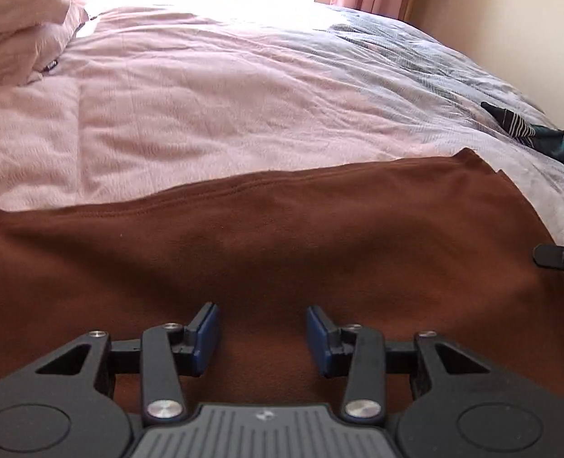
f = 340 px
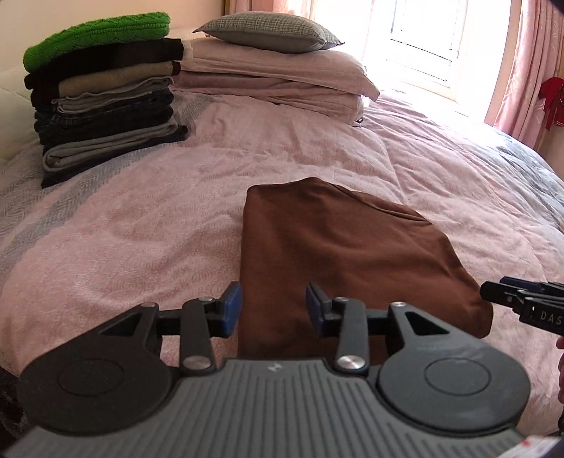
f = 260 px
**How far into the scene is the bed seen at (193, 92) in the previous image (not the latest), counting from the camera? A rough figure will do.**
About 36 cm

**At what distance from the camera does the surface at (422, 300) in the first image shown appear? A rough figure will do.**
About 18 cm

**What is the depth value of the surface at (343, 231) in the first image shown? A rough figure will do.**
About 20 cm

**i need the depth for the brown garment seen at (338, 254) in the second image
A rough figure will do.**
About 22 cm

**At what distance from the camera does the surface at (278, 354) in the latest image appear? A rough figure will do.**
About 16 cm

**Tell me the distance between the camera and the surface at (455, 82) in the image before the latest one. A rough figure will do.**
About 68 cm

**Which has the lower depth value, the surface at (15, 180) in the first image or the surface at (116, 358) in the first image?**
The surface at (116, 358) in the first image

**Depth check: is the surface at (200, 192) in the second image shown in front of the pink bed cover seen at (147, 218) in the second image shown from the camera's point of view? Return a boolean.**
False

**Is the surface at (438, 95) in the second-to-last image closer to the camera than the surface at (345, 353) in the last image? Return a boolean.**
False

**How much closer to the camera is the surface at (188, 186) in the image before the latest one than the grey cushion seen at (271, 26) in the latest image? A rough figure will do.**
42 cm

